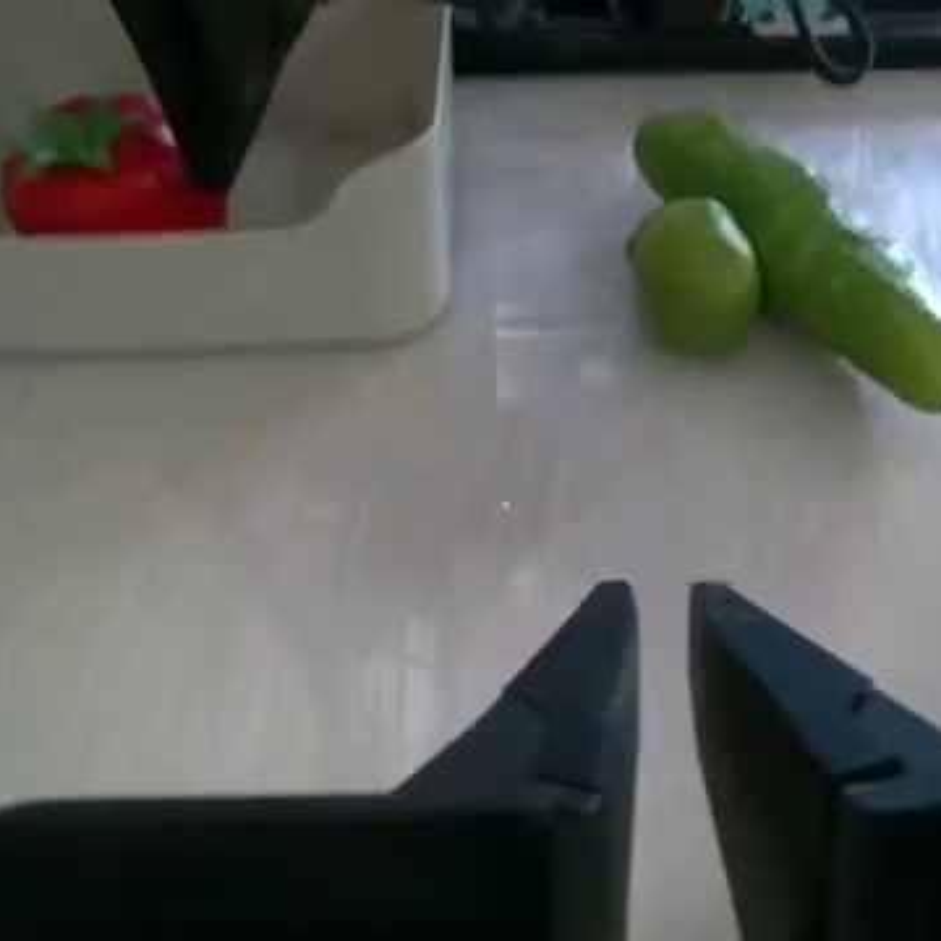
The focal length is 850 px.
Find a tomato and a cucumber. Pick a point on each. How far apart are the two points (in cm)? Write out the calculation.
Tomato: pixel (95, 181), depth ~ 27.6 cm
Cucumber: pixel (837, 278), depth ~ 28.6 cm
Gap in the image plane ~ 24.8 cm
Depth gap = 28.6 - 27.6 = 1.0 cm
Straight-line distance = sqrt(gap in the image plane**2 + depth gap**2) = sqrt(24.8**2 + 1.0**2) = 24.8 cm
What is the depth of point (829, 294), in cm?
28.7
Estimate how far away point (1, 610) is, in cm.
25.4
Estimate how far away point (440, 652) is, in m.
0.249
